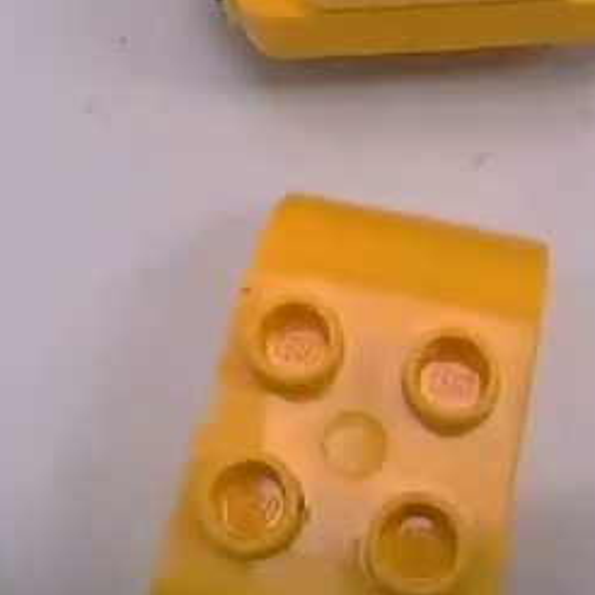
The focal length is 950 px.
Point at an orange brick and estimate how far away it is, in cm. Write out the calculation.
Pixel: (349, 443)
Opposite edges: (190, 461), (507, 527)
Size in the image = √((507 − 190)² + (527 − 461)²) = 324 px
Physical size ≈ 3.1 cm
Depth = focal length × physical size / size in the image = 950 × 3.1 / 324 = 9.1 cm
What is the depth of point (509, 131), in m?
0.131
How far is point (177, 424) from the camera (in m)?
0.116
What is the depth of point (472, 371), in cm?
9.5
